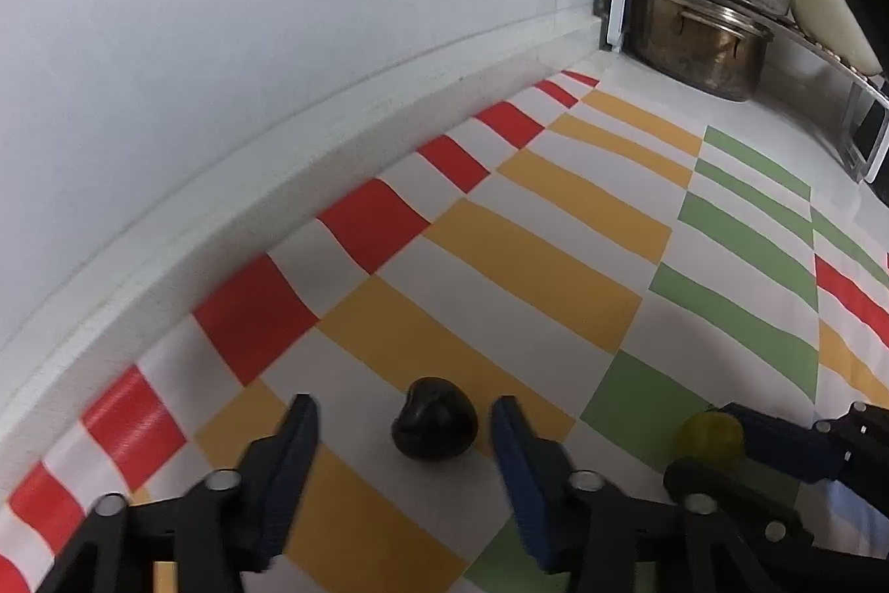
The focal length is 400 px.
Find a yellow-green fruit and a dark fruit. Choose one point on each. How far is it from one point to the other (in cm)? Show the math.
Yellow-green fruit: at (713, 437), depth ≈ 10.0 cm
Dark fruit: at (435, 425), depth ≈ 11.9 cm
Offset in the image plane ≈ 9.3 cm
Depth offset = 11.9 - 10.0 = 1.9 cm
Straight-line distance = √(offset in the image plane² + depth offset²) = √(9.3² + 1.9²) = 9.5 cm
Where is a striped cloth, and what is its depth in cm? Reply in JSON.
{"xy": [585, 254], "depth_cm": 18.4}
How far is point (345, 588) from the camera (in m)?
0.105
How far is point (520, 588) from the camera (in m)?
0.101
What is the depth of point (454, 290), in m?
0.176
